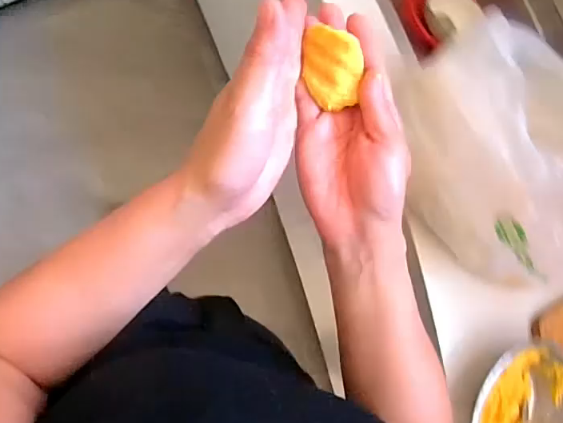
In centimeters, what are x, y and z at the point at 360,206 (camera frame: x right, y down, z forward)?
(5.0, -0.4, 30.7)

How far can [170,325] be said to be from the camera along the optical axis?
0.362 meters

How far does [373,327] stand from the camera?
0.332m

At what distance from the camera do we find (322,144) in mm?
322

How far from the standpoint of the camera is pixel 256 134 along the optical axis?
233mm

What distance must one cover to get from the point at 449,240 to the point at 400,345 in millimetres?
238

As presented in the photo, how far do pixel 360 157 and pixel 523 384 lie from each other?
0.487 meters

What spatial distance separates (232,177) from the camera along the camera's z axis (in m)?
0.235

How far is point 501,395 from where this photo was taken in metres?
0.559

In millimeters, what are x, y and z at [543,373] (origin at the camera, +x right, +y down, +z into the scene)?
(381, 205, 595)

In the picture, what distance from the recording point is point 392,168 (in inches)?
11.88

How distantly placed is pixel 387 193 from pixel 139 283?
160 millimetres

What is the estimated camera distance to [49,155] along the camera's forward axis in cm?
124.9

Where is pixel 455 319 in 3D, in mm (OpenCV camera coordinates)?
(224, 127, 585)

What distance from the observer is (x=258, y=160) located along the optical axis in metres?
0.243
